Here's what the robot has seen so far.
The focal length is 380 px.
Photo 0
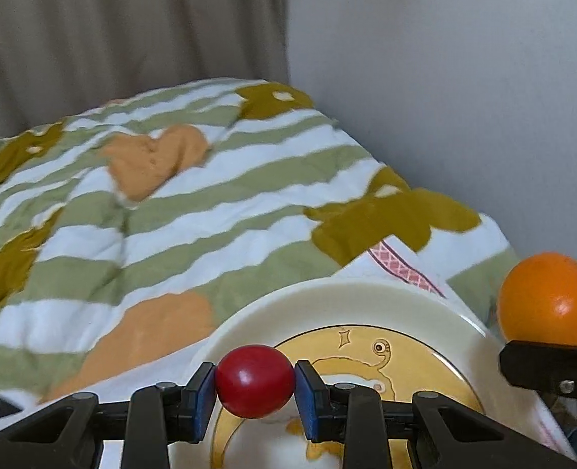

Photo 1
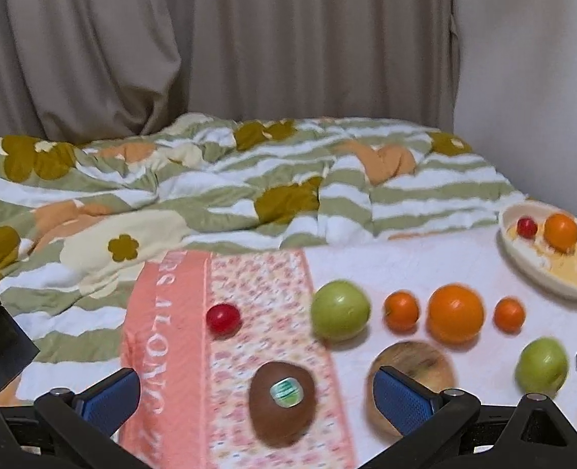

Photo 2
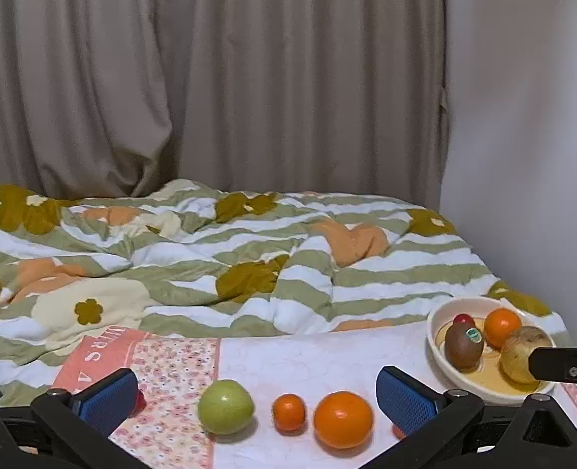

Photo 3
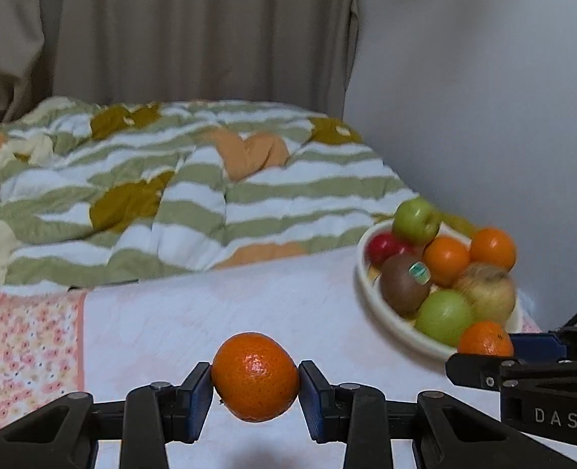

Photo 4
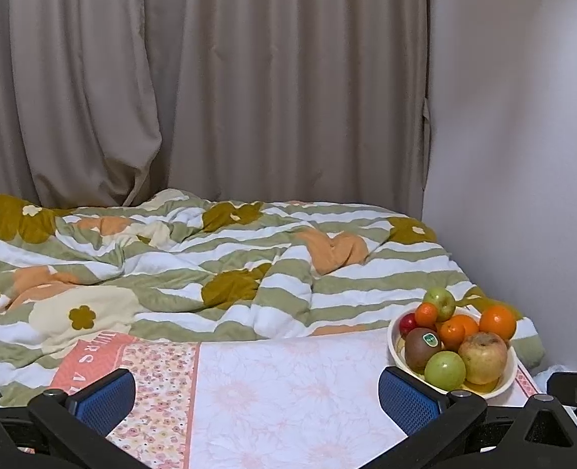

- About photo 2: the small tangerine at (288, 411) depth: 0.34m
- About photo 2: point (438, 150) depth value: 1.47m
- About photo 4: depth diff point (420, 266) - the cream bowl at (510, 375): 0.65m
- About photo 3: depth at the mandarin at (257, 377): 0.13m
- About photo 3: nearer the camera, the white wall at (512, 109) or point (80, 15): The white wall at (512, 109)
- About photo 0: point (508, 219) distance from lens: 0.66m
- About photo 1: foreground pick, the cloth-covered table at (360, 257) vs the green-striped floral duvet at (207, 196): The cloth-covered table
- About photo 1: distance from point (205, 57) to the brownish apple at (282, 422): 1.36m
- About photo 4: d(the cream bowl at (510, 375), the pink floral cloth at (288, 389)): 0.31m
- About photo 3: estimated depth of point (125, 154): 0.87m
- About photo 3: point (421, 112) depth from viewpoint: 1.09m
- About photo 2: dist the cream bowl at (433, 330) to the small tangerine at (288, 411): 0.23m
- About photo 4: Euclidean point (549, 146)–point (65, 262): 1.42m
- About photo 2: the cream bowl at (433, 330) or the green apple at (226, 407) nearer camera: The green apple
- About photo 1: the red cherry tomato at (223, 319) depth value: 0.34m
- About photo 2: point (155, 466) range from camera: 0.29m
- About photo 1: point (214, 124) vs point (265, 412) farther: Point (214, 124)
